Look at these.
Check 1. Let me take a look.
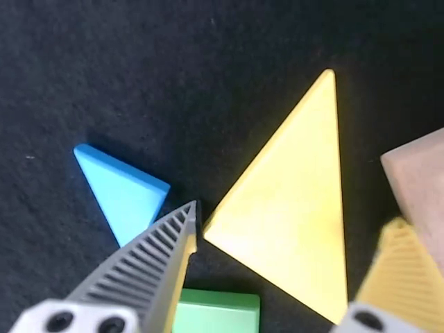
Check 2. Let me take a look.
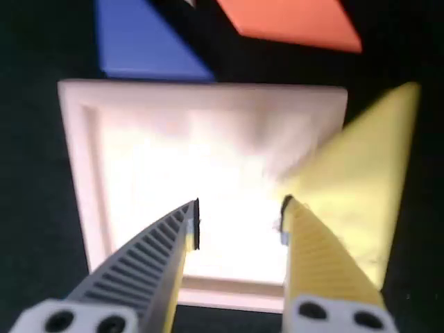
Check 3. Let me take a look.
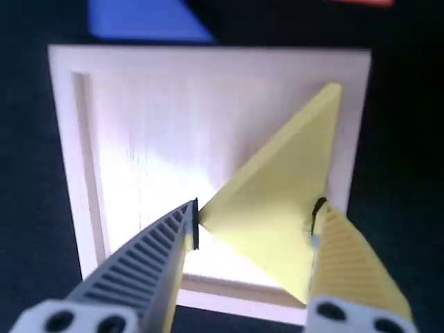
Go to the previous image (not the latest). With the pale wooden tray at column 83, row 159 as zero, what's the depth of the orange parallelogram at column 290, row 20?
-1.2 in.
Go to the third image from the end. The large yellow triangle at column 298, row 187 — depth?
4.3 in.
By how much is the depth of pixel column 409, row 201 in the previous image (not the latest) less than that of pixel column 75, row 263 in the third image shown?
1.0 in.
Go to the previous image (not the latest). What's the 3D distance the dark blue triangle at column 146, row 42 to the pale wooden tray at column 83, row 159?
2.5 in.
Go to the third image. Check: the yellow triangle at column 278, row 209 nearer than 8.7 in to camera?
Yes.
